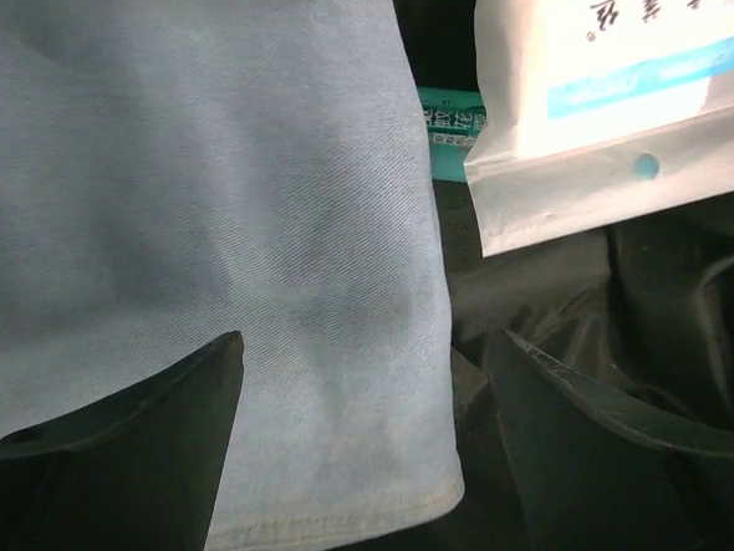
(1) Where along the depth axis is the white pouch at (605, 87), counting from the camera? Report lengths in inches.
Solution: I'd estimate 5.6 inches.
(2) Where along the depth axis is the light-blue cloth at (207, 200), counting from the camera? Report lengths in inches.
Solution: I'd estimate 6.3 inches.
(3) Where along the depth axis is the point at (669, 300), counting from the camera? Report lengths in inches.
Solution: I'd estimate 7.9 inches.
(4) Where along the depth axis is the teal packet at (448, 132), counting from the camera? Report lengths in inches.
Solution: I'd estimate 6.8 inches.
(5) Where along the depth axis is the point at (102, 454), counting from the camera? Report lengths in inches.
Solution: I'd estimate 2.8 inches.
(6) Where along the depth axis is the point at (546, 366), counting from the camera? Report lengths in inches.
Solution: I'd estimate 4.3 inches.
